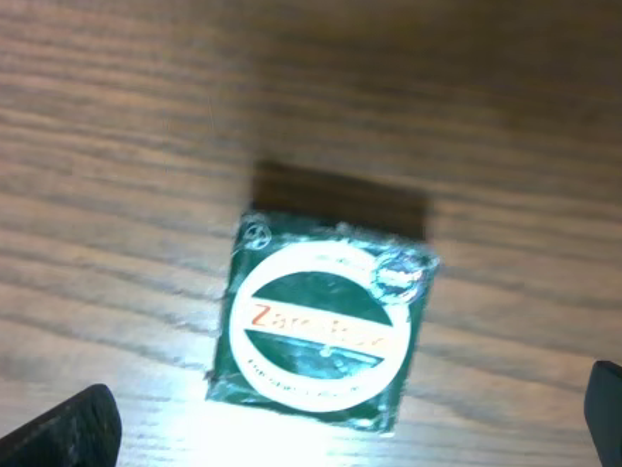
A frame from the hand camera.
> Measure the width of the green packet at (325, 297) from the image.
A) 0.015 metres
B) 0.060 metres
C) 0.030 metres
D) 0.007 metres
B
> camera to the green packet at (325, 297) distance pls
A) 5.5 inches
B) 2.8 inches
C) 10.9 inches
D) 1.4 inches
A
